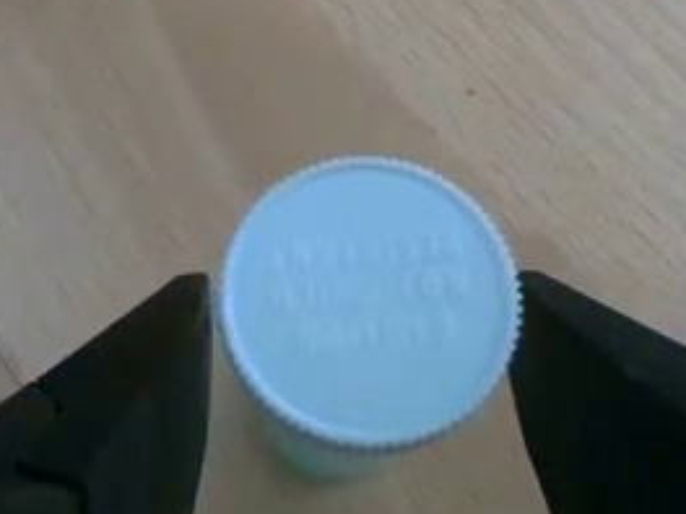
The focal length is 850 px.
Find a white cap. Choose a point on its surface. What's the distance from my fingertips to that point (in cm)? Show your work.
Where the fingertips would meet: at (375, 304), depth ≈ 10.9 cm
White cap: at (375, 343), depth ≈ 7.6 cm
Forward = object depth - fingertip depth = 7.6 - 10.9 = -3.3 cm
Right of the fingertips ≈ -0.3 cm
Down from the fingertips ≈ -0.2 cm
Straight-line distance = √(forward² + right² + down²) = √((-3.3)² + (-0.3)² + (-0.2)²) = 3.3 cm
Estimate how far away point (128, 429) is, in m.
0.066
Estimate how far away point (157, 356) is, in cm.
7.8
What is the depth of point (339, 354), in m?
0.075
